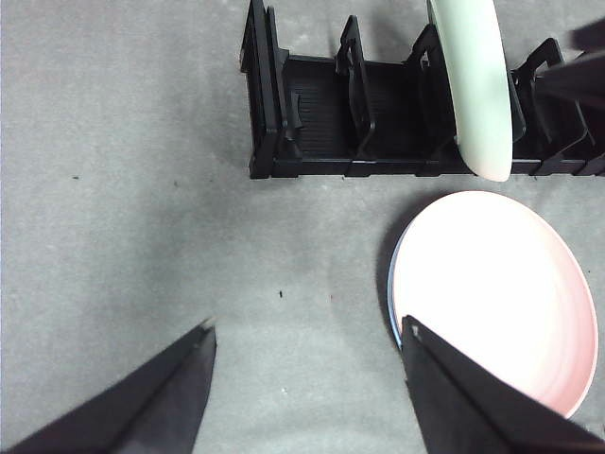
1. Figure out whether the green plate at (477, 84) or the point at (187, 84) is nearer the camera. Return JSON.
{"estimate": "green plate at (477, 84)"}
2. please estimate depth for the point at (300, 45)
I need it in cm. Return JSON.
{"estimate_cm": 43}
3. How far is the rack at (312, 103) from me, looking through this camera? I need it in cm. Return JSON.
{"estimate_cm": 40}
